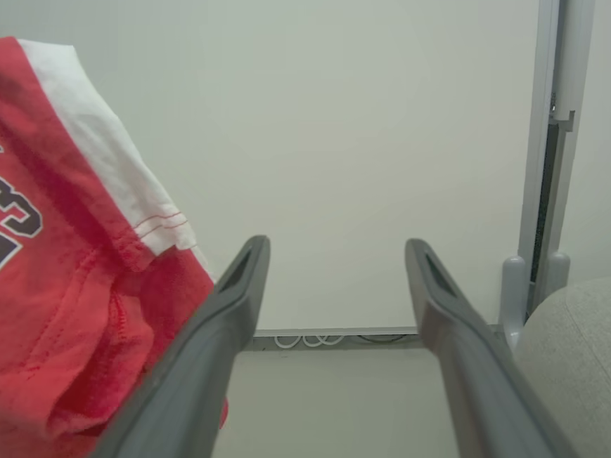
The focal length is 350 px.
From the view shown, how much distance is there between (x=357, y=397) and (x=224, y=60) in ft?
2.179

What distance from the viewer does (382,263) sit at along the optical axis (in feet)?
2.198

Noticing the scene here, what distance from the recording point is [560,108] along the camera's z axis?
50.5cm

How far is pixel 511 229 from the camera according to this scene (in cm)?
59.4

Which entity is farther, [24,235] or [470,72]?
[470,72]

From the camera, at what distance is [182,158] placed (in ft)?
2.165

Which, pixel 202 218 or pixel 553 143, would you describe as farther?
pixel 202 218

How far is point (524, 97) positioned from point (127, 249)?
0.590 metres

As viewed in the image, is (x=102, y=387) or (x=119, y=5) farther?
(x=119, y=5)

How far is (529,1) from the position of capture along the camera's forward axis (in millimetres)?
454

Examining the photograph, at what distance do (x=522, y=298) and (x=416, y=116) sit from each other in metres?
0.421

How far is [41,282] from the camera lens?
0.122 meters

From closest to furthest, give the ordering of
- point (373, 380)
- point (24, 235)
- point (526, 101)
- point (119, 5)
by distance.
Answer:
point (24, 235), point (526, 101), point (119, 5), point (373, 380)

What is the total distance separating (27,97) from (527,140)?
621mm

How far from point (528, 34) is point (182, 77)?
0.552 m

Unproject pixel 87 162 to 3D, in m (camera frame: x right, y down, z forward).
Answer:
(-0.082, -0.025, 0.136)

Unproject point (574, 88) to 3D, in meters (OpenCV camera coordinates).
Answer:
(0.420, -0.221, 0.489)

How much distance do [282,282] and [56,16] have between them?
2.006ft

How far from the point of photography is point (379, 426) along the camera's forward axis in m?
0.610

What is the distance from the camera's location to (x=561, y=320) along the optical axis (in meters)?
0.341

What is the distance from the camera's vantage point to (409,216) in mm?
620

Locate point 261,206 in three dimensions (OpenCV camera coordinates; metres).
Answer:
(-0.082, -0.044, 0.668)

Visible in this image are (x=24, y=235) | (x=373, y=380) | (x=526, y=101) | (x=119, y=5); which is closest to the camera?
(x=24, y=235)
